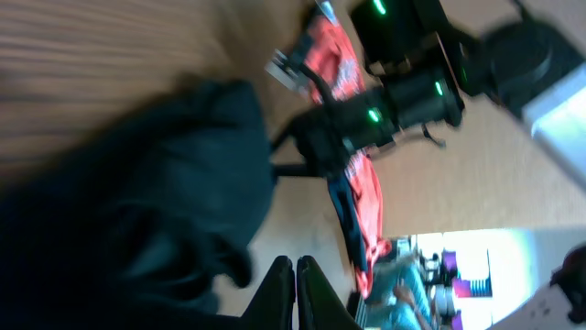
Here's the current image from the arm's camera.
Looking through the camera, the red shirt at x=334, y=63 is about 56.8cm away.
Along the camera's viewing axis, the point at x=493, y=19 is 67.3cm out.
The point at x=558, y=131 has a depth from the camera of 21.9cm.
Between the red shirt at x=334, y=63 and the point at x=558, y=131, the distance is 40.6cm.
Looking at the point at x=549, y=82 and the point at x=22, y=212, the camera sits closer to the point at x=22, y=212.
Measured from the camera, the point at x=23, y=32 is 15.3cm away.
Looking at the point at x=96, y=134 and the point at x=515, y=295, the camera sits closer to the point at x=96, y=134.
